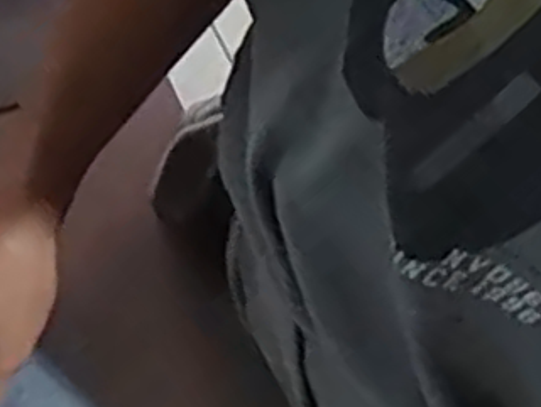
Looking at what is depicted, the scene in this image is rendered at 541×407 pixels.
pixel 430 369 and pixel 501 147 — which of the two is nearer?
pixel 501 147

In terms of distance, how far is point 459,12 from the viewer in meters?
0.295

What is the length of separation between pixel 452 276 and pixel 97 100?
0.201m

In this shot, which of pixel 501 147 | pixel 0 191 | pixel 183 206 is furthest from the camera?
pixel 183 206

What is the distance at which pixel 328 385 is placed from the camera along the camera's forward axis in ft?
1.454

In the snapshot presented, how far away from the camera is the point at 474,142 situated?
0.286 m

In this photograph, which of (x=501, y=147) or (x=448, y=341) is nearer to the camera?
(x=501, y=147)

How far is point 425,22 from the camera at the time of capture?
0.302m

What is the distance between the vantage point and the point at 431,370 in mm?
362

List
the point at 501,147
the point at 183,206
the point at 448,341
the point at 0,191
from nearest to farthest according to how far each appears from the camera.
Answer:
the point at 501,147 → the point at 448,341 → the point at 0,191 → the point at 183,206

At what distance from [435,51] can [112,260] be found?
0.311 meters

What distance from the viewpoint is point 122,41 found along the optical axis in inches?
17.77

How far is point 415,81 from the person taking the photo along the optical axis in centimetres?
30.1

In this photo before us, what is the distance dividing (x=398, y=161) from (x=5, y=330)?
0.730 ft

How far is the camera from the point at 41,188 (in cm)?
45.1

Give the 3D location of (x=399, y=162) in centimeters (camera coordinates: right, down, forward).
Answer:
(3.9, -1.2, 31.2)

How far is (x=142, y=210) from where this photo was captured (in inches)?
22.46

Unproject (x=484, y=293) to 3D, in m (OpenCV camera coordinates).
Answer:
(0.068, 0.029, 0.333)

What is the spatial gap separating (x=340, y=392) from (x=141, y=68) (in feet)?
0.563

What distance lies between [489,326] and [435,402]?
0.042m

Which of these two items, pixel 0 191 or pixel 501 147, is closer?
pixel 501 147

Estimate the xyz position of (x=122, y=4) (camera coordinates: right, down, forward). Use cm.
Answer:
(-6.5, -8.8, 44.4)

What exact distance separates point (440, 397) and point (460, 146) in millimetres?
114
